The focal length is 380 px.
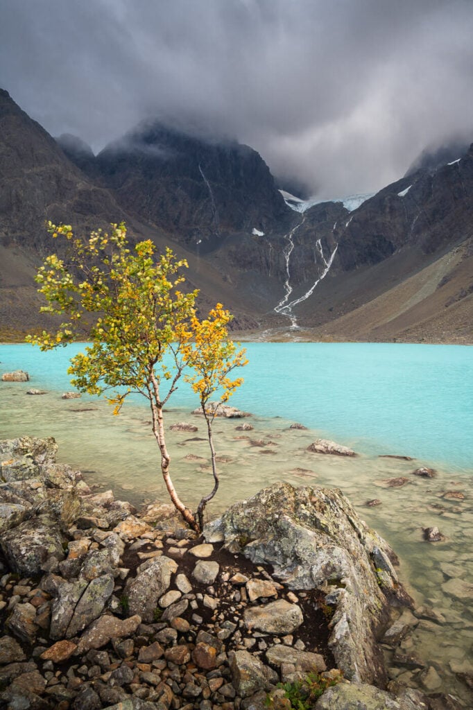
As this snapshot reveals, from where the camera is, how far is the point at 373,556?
10539 mm

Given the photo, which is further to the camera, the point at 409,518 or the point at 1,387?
the point at 1,387

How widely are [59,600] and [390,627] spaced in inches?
286

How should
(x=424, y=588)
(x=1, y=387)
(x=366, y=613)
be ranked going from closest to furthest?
1. (x=366, y=613)
2. (x=424, y=588)
3. (x=1, y=387)

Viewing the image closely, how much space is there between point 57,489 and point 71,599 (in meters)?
7.18

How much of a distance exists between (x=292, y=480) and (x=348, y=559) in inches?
407

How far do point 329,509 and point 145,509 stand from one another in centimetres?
741

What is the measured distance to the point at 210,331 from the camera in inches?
470

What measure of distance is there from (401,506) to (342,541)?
27.1 feet

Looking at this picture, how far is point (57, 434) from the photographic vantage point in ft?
92.1

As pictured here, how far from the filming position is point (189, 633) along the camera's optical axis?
23.1 ft

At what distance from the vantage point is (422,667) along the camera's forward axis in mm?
7820

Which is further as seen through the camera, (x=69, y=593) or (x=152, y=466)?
(x=152, y=466)

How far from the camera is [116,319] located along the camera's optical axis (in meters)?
10.7

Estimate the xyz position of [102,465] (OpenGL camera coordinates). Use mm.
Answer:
(-7583, -6250, -21656)

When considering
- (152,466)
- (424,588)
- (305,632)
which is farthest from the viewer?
(152,466)

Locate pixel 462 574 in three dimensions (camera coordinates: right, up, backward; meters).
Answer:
(6.67, -6.49, -11.33)

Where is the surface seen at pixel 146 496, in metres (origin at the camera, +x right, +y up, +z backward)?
(-4.02, -6.32, -17.16)

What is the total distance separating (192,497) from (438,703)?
11462 mm

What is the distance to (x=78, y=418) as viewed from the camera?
1318 inches

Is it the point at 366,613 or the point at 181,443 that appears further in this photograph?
the point at 181,443

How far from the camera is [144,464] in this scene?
857 inches

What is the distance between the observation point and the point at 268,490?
10.5m
